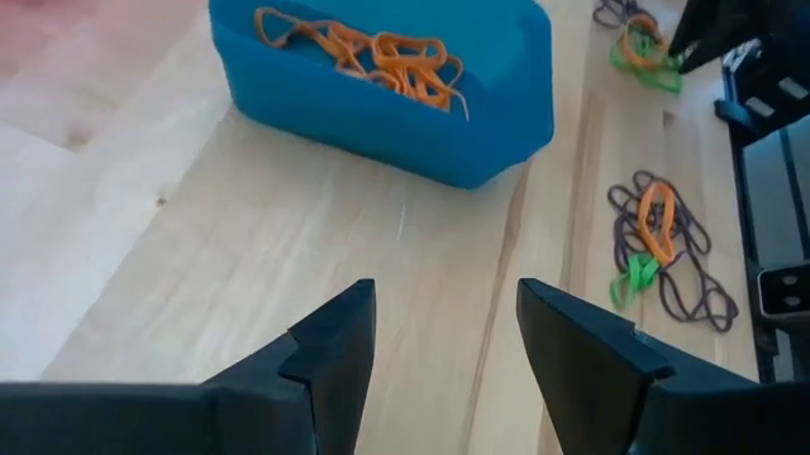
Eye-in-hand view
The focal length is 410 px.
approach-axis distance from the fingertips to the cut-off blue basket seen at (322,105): 129 millimeters.
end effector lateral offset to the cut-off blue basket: Left 56 millimeters.
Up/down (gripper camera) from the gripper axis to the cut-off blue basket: Up.
